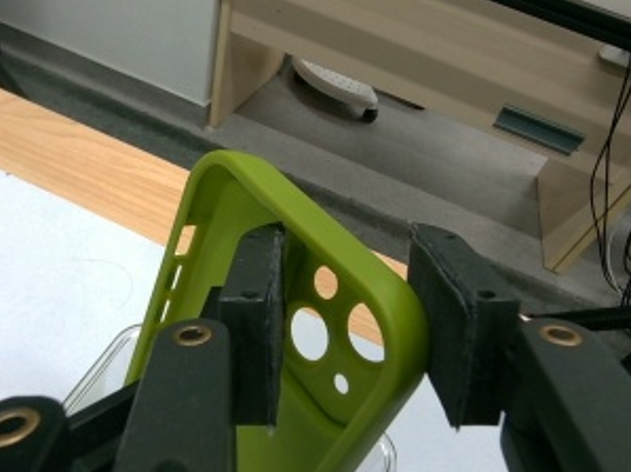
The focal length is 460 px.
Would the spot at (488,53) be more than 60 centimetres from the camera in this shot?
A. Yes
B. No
A. Yes
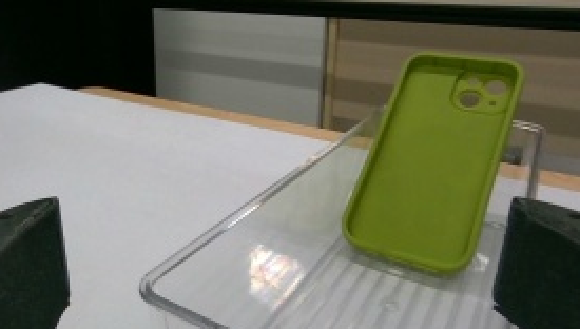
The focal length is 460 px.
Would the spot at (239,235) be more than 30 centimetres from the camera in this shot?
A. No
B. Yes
A. No
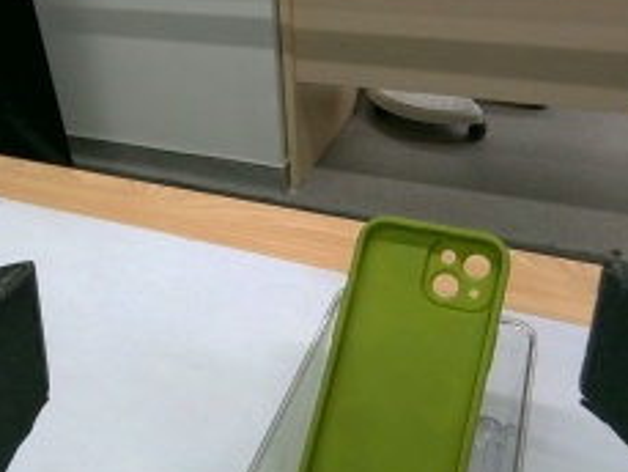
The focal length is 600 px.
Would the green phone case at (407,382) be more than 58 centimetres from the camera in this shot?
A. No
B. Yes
A. No
